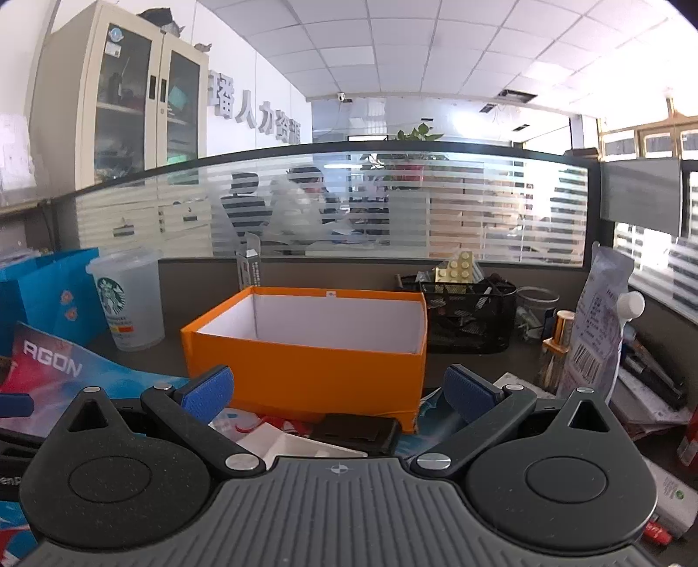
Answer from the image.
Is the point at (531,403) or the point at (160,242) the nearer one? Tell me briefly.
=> The point at (531,403) is nearer the lens.
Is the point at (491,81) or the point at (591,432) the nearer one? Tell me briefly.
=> The point at (591,432) is nearer the lens.
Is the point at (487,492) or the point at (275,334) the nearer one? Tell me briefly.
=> The point at (487,492) is nearer the lens.
